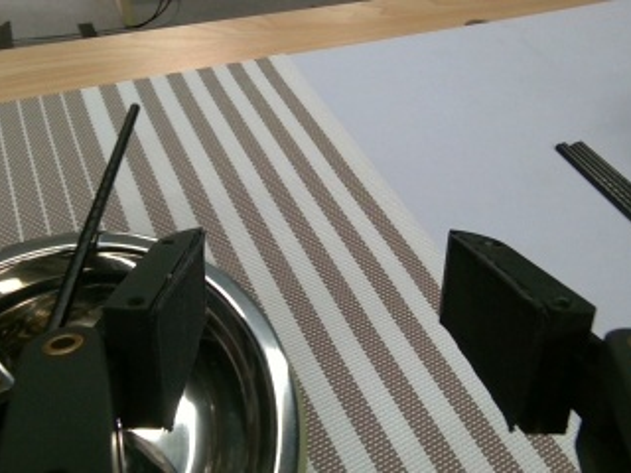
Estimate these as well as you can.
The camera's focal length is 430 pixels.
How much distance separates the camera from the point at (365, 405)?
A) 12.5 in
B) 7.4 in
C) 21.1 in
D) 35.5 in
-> B) 7.4 in
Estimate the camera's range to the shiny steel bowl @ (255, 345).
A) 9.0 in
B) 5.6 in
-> B) 5.6 in
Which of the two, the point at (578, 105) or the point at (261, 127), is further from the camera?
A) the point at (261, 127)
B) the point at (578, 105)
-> B) the point at (578, 105)
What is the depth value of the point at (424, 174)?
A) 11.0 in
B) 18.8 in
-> A) 11.0 in
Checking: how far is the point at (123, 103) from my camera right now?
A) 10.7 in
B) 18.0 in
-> A) 10.7 in
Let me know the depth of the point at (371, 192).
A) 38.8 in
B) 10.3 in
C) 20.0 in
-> B) 10.3 in
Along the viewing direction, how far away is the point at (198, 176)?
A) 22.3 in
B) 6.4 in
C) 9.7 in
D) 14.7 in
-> C) 9.7 in
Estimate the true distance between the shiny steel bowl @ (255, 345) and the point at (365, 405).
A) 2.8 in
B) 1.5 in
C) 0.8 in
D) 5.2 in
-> A) 2.8 in
